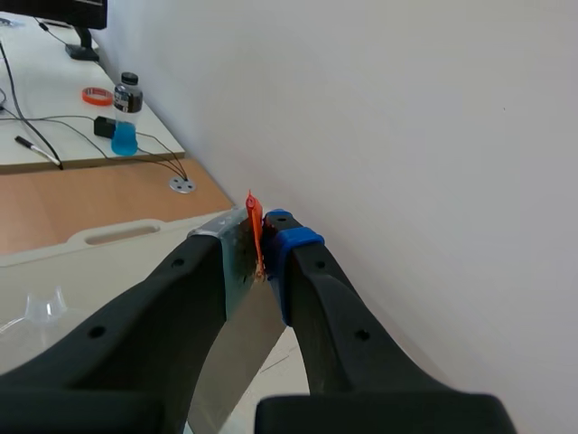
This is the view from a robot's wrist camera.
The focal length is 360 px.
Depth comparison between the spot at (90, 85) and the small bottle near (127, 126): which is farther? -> Farther: the spot at (90, 85)
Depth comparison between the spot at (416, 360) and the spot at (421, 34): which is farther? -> Farther: the spot at (416, 360)
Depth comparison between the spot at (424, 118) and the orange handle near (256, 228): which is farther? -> Farther: the spot at (424, 118)
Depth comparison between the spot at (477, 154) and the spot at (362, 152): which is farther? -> Farther: the spot at (362, 152)
